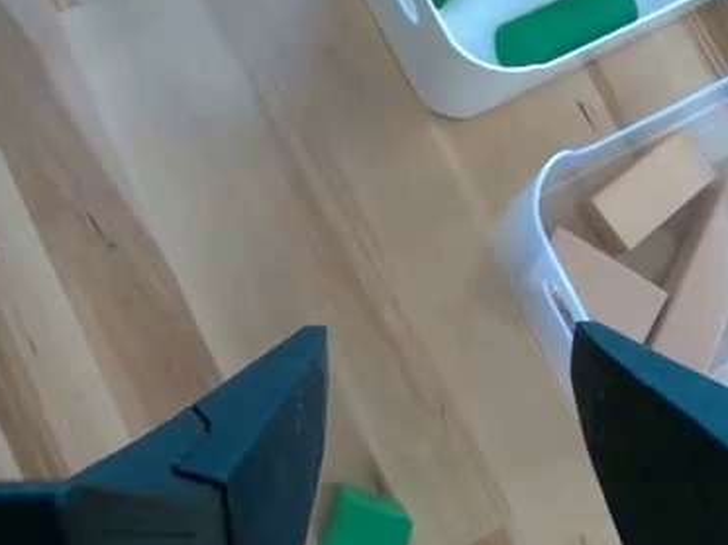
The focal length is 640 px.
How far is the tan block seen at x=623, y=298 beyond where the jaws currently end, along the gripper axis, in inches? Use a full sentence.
The along-axis distance from the fingertips to the tan block seen at x=623, y=298 works out to 6.6 inches.
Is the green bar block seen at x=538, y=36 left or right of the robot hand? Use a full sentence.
To grasp the green bar block seen at x=538, y=36, the jaws have to slide right.
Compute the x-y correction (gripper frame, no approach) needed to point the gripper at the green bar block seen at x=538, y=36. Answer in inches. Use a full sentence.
To center the green bar block seen at x=538, y=36 on the tool axis, the gripper moves 2.2 inches right and 1.6 inches up.
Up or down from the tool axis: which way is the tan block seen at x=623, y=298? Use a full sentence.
In the tool frame, the vertical direction toward the tan block seen at x=623, y=298 is down.
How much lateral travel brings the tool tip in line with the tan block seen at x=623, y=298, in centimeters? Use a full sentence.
The off-center distance of the tan block seen at x=623, y=298 from the gripper centerline is 9.4 centimeters right.
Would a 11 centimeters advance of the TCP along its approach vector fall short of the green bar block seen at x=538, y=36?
yes
